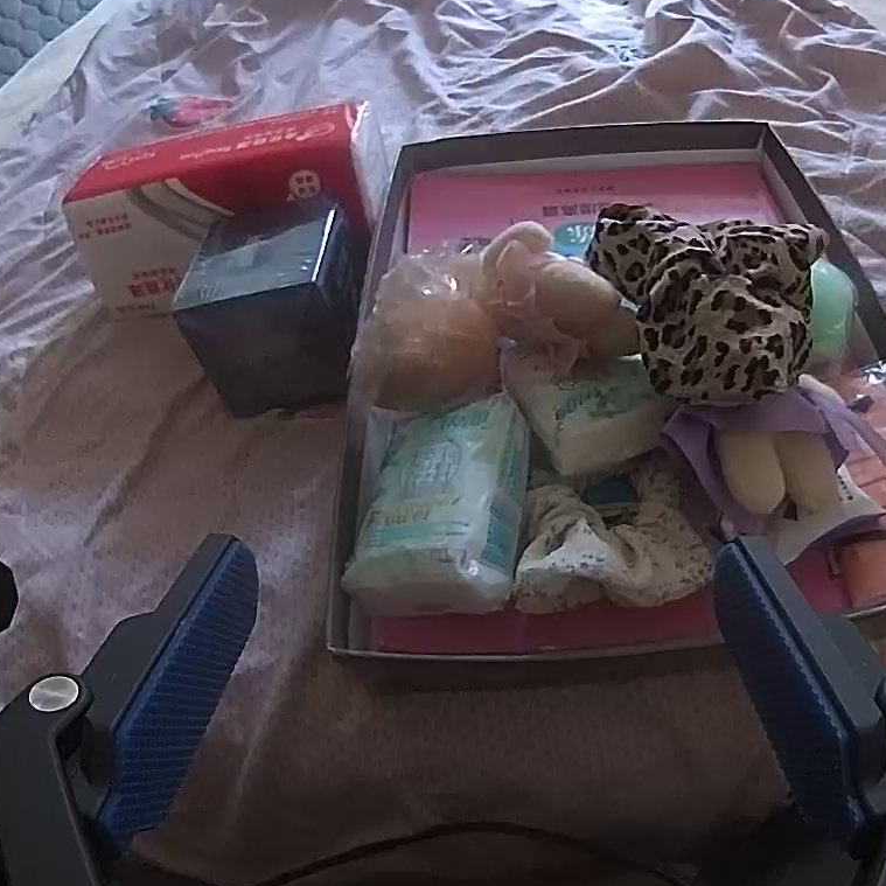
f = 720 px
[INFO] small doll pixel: (775, 459)
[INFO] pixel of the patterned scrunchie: (612, 558)
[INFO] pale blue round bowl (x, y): Not in the image.
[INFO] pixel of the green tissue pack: (443, 511)
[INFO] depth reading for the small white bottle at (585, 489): Small white bottle not visible.
